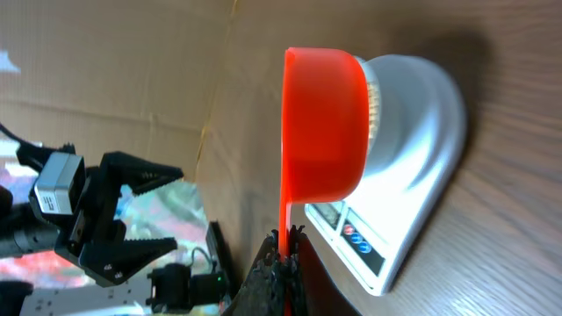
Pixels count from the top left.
- Compute the depth of the surface at column 190, row 78 in camera coordinates. No need to be exact. Answer in a sentence.
- The estimated depth of the surface at column 190, row 78 from the camera is 37 in.
- How long would a straight line from the surface at column 322, row 178 to the surface at column 190, row 78 be? No need to be exact. Answer in a sentence.
- In the real scene, the surface at column 322, row 178 and the surface at column 190, row 78 are separated by 37 in, point to point.
- What is the Euclidean distance between the surface at column 289, row 248 and the surface at column 97, row 236? No need to be exact. Answer in a sentence.
- The distance of the surface at column 289, row 248 from the surface at column 97, row 236 is about 11 in.
- Please determine whether the surface at column 315, row 194 is closer to the camera than the surface at column 246, row 123. Yes or no?
- yes
